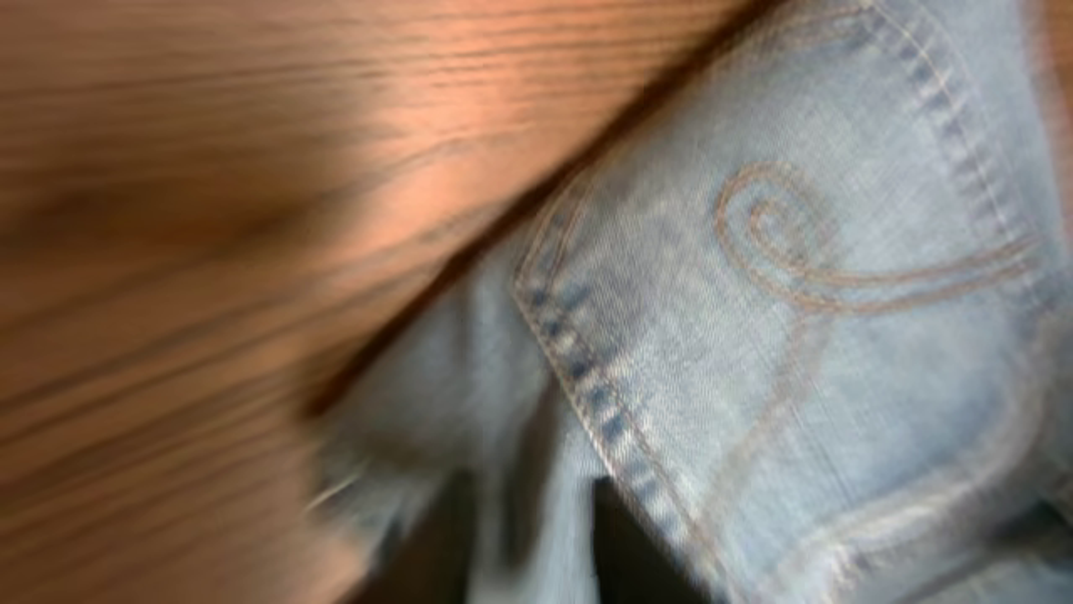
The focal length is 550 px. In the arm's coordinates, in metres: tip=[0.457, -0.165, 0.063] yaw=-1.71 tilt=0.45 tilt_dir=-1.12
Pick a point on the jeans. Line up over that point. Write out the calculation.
Jeans: pixel (758, 336)
Going straight down, the gripper lands at: (449, 377)
Error right in the picture ≈ 0.109 m
Error up in the picture ≈ 0.003 m
Picture right, in the arm's axes = (cos(yaw), sin(yaw)) = (cos(-1.71), sin(-1.71)) = (-0.139, -0.990)
Picture up, in the arm's axes = (-sin(yaw), cos(yaw)) = (0.990, -0.139)
Move = error right · picture right + error up · picture up = 0.109 · (-0.139, -0.990) + 0.003 · (0.990, -0.139) = (-0.012, -0.108) m
Goal = tip + move = (0.457, -0.165) + (-0.012, -0.108) = (0.445, -0.273) m
Length of the move = √((-0.012)² + (-0.108)²) = 0.109 m
Lined up already (within 0.02 m)? 0.109 ≥ 0.02, so no
